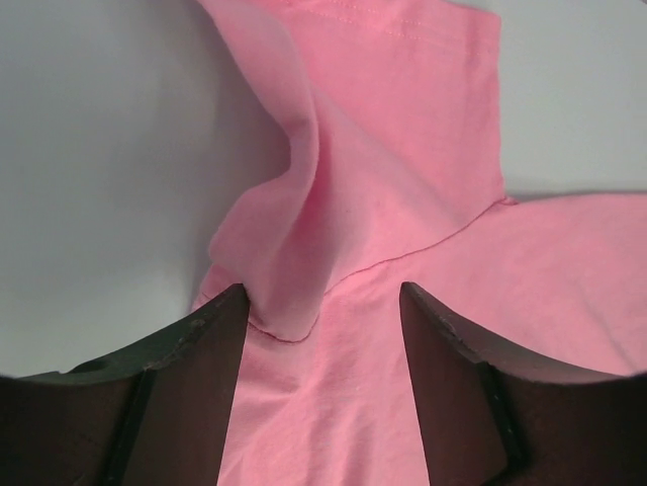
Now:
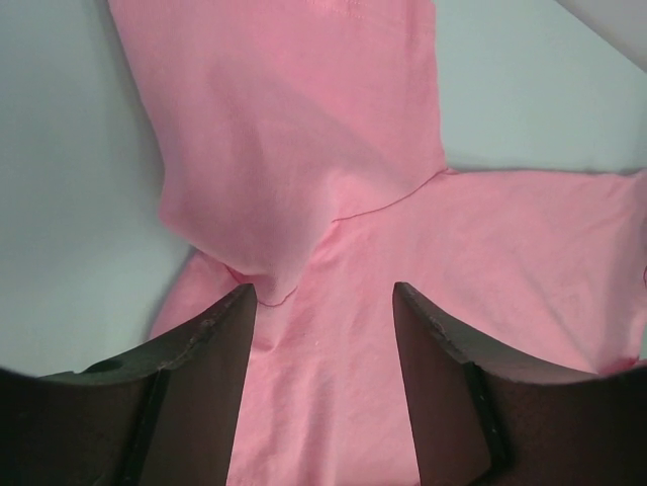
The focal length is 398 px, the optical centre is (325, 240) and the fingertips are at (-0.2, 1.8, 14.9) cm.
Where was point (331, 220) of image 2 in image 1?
[377, 258]
